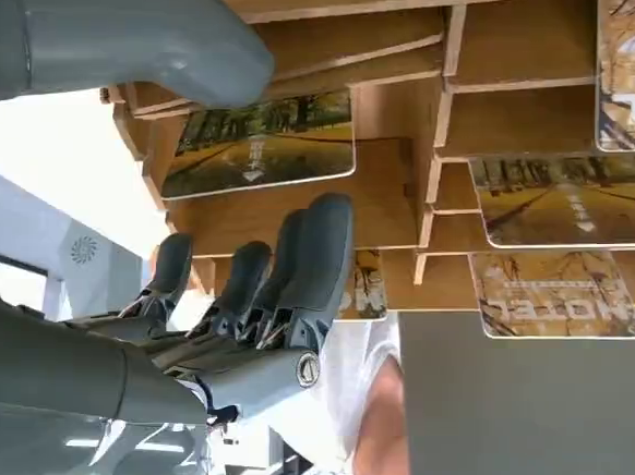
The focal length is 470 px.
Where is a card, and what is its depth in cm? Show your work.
Location: (551, 293)
Opposite edges: (477, 294), (628, 294)
Span in pixels = 628 − 477 = 151 px
Actual span ≈ 5.4 cm
Distance from the camera = focal length × actual span ÷ span in pixels = 470 × 5.4 ÷ 151 = 16.8 cm
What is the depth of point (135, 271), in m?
1.529
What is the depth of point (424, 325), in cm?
34.6
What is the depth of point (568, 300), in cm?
17.5
